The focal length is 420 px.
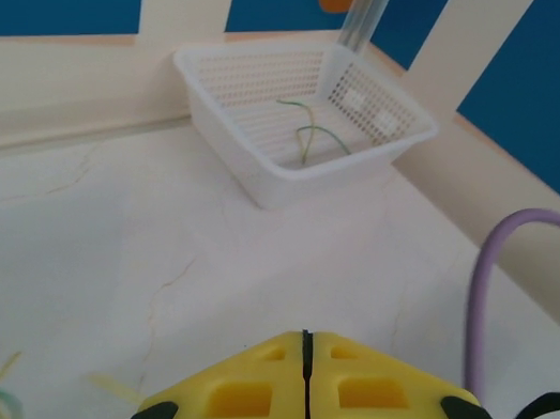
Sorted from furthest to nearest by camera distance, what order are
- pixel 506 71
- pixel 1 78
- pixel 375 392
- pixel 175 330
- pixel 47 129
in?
1. pixel 506 71
2. pixel 47 129
3. pixel 1 78
4. pixel 175 330
5. pixel 375 392

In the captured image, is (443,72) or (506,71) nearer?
(506,71)

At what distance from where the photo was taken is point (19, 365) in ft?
1.16

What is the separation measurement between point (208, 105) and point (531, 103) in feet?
1.47

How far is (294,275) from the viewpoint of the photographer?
1.639 feet

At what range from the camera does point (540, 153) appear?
1.910ft

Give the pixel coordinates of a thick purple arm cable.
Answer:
(478, 294)

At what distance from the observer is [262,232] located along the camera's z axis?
0.53m

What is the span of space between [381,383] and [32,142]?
564mm

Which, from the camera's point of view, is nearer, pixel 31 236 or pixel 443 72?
pixel 31 236

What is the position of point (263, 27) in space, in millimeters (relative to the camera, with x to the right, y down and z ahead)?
(-24, -273, 624)

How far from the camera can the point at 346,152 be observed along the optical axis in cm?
69.2

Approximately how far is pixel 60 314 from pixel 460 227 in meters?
0.60

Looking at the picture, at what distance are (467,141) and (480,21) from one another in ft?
0.59

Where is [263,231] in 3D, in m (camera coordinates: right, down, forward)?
(-0.020, 0.027, 0.530)

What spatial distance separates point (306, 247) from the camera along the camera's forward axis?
1.757 feet

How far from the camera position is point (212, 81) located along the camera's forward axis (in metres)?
0.61

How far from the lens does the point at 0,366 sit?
1.146 ft
